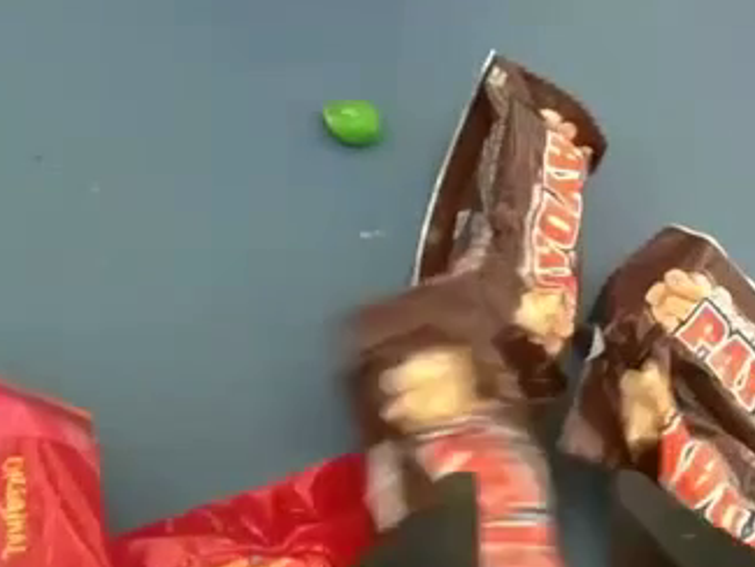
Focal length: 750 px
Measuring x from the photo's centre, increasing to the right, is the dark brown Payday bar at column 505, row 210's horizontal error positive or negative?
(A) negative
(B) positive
B
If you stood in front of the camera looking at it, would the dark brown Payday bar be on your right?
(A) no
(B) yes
A
